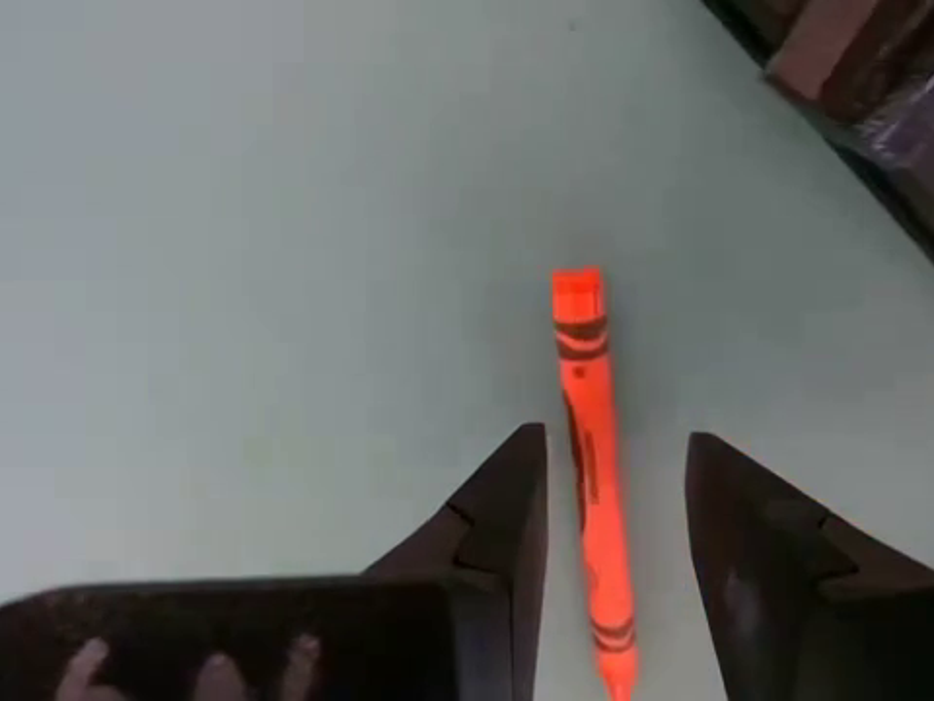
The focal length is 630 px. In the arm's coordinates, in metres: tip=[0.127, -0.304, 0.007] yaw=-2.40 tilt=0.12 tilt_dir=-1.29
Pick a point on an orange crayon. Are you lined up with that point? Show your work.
Orange crayon: pixel (580, 320)
Spot straight below the gripper: (617, 446)
Error right in the image ~ -0.007 m
Error up in the image ~ 0.024 m
Image right, in the arm's axes = (cos(yaw), sin(yaw)) = (cos(-2.40), sin(-2.40)) = (-0.737, -0.675)
Image up, in the arm's axes = (-sin(yaw), cos(yaw)) = (0.675, -0.737)
Move = error right * image right + error up * image up = -0.007 * (-0.737, -0.675) + 0.024 * (0.675, -0.737) = (0.021, -0.013) m
Target = tip + move = (0.127, -0.304) + (0.021, -0.013) = (0.148, -0.317) m
Distance to move = sqrt(0.021**2 + (-0.013)**2) = 0.025 m
Lined up (within 0.02 m)? 0.025 >= 0.02, so no
